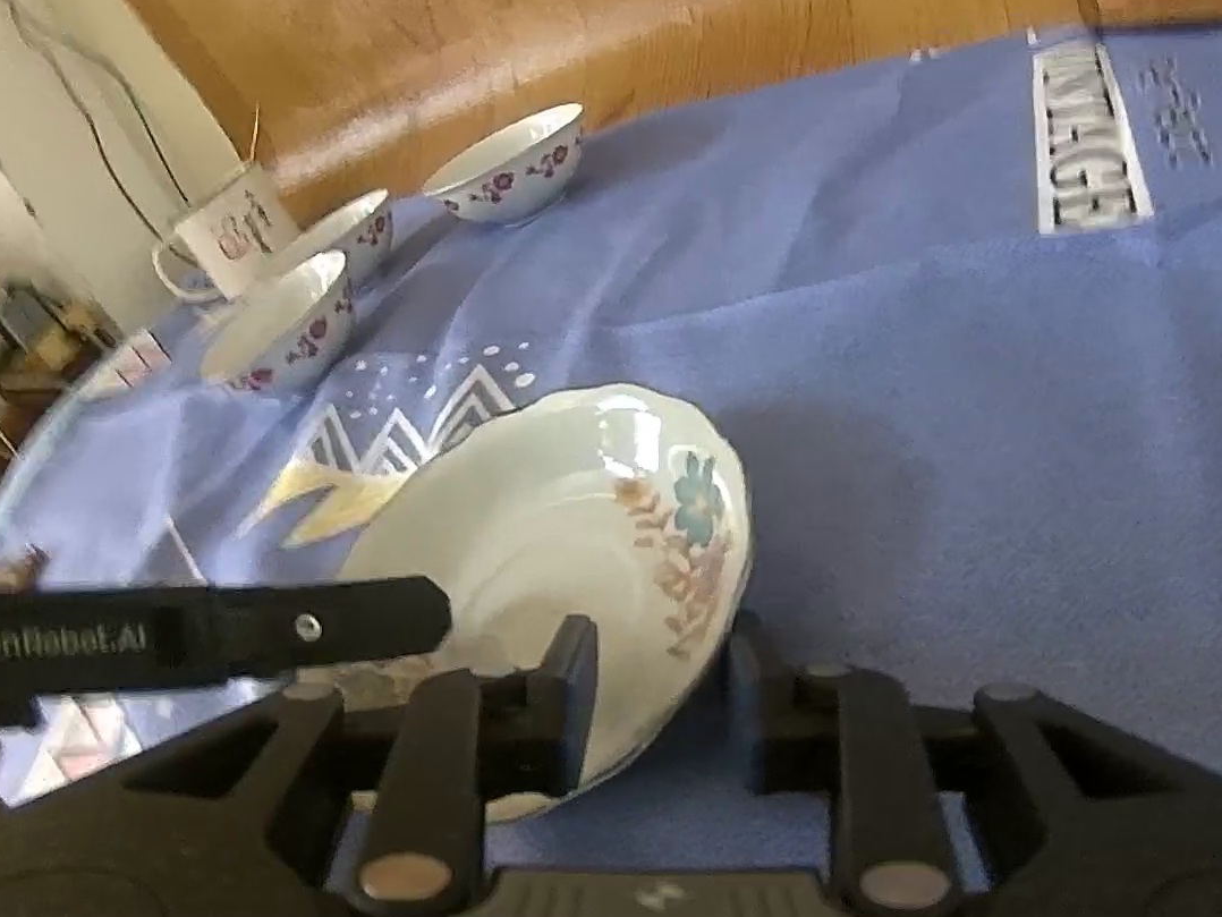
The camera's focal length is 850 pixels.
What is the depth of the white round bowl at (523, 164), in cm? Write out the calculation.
Actual span ≈ 7.6 cm
Opposite edges: (445, 208), (583, 139)
Span in the image = √((583 − 445)² + (208 − 139)²) = 154 px
Depth = focal length × actual span / span in the image = 850 × 7.6 / 154 = 41.9 cm
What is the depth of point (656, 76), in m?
0.499
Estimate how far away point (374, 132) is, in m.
0.631
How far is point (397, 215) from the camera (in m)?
0.541
